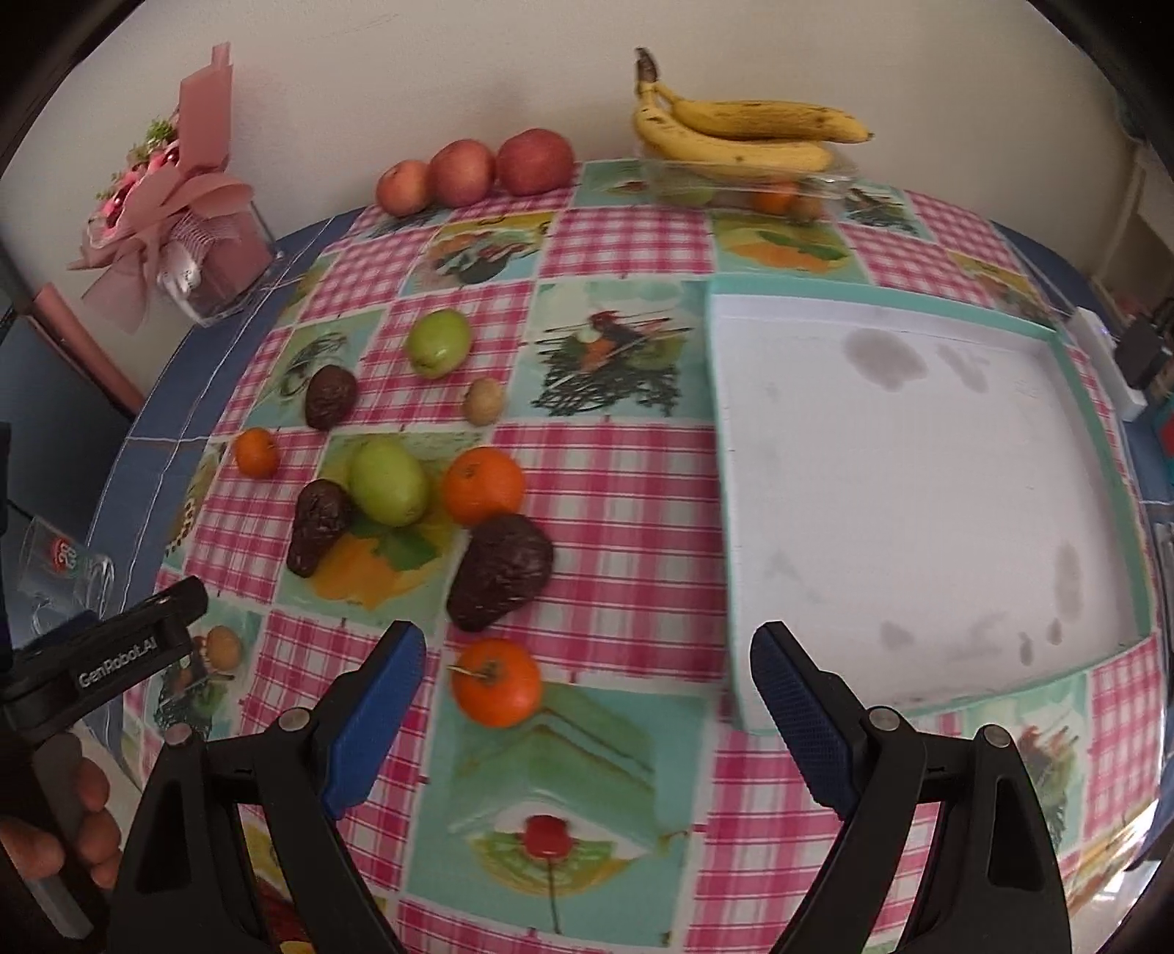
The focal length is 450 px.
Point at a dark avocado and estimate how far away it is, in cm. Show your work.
Location: (501, 571)
Opposite edges: (459, 561), (543, 590)
Apparent size = √((543 − 459)² + (590 − 561)²) = 89 px
Actual size ≈ 3.7 cm
Depth = focal length × actual size ÷ apparent size = 450 × 3.7 ÷ 89 = 18.7 cm
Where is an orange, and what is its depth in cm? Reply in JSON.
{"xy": [497, 681], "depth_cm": 15.3}
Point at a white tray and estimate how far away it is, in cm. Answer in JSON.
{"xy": [903, 500], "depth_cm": 18.1}
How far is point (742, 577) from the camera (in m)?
0.182
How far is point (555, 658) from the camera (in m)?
0.182
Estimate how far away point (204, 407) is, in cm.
32.1
